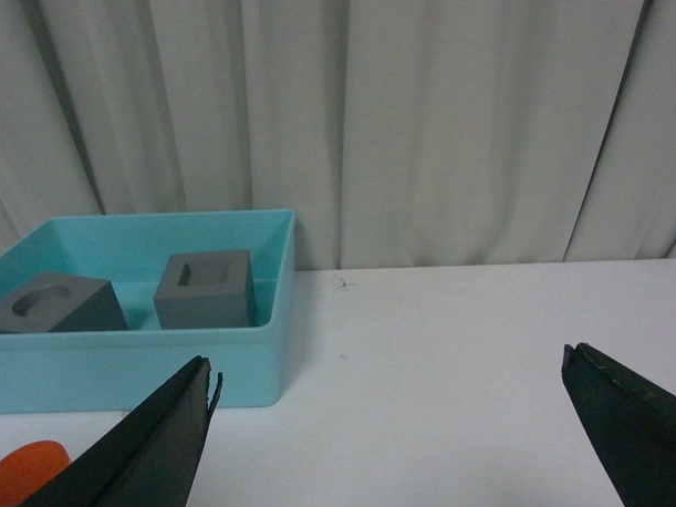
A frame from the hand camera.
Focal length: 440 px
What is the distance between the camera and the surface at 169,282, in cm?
45 centimeters or so.

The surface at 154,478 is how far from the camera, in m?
Approximately 0.07 meters.

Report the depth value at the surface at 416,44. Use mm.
I'd estimate 462 millimeters.

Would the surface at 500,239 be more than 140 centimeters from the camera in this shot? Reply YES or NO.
NO

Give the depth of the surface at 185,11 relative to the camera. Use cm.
Close to 44 centimeters.

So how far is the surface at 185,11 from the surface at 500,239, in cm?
Roughly 47 centimeters.

